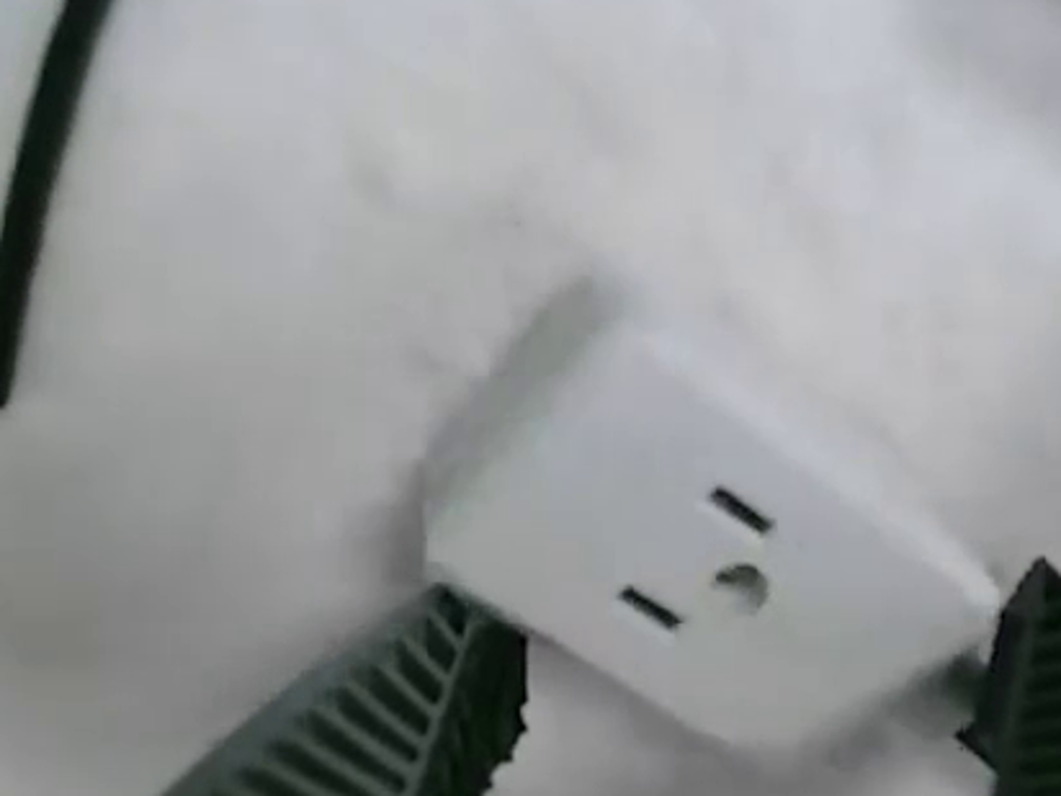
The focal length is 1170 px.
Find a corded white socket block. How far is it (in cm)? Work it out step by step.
Position in the image: (652, 516)
Endpoints: (471, 404), (928, 668)
Size in pixels = sqrt((928 - 471)^2 + (668 - 404)^2) = 528 px
Real size: about 5.0 cm
Depth = focal length * real size / size in pixels = 1170 * 5.0 / 528 = 11.1 cm
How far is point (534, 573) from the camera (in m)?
0.108
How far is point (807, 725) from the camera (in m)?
0.116
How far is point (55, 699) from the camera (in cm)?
12.2
